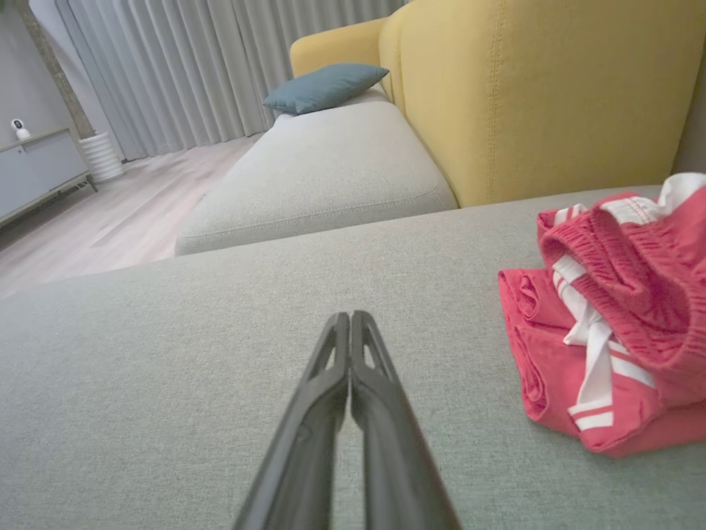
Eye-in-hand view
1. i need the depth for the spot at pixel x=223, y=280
Its depth is about 1.3 feet.
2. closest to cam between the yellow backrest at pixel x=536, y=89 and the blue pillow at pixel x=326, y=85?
The yellow backrest.
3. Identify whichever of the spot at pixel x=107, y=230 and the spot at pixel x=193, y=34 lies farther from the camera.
That's the spot at pixel x=193, y=34.
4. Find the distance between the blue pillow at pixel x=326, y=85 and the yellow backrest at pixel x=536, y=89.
Roughly 4.3 feet.
